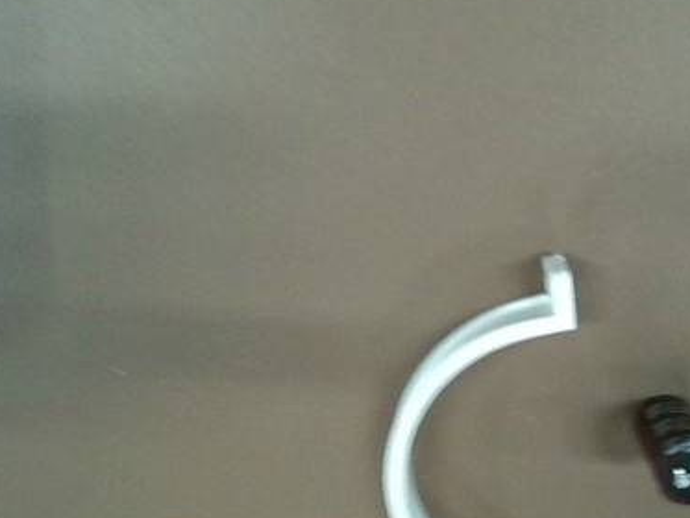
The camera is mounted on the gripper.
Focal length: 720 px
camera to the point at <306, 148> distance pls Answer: 30.7 cm.
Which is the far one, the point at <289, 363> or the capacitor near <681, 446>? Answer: The point at <289, 363>.
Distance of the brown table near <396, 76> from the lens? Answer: 29.4 cm.
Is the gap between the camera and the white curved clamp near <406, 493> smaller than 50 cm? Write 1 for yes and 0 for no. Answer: 1
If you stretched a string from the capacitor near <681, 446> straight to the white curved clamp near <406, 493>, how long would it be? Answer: 11.9 cm.
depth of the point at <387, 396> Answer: 32.5 cm.
